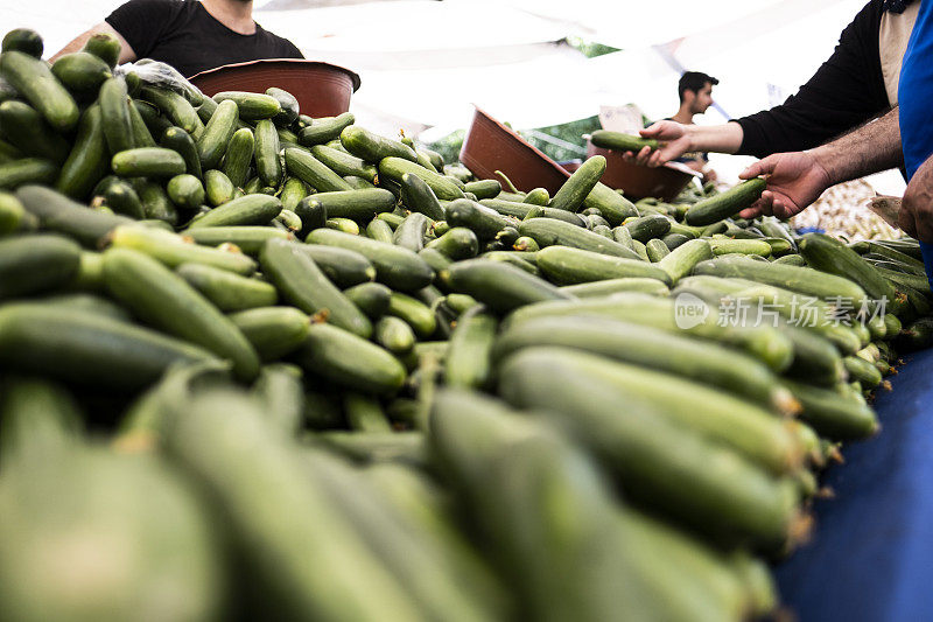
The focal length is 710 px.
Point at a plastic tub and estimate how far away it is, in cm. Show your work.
Location: (288, 77)
Endpoints: (190, 78), (358, 88)
Size in pixels = √((358 − 190)² + (88 − 78)²) = 168 px
True size ≈ 41.1 cm
Depth = focal length × true size / size in pixels = 710 × 41.1 / 168 = 173.7 cm
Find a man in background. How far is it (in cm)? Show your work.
Location: (692, 107)
Endpoints: (693, 71), (704, 181)
Size in pixels = √((704 − 693)² + (181 − 71)²) = 111 px
True size ≈ 55.4 cm
Depth = focal length × true size / size in pixels = 710 × 55.4 / 111 = 354.4 cm
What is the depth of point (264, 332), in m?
0.839
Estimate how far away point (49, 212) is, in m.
0.863
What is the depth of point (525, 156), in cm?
178.9
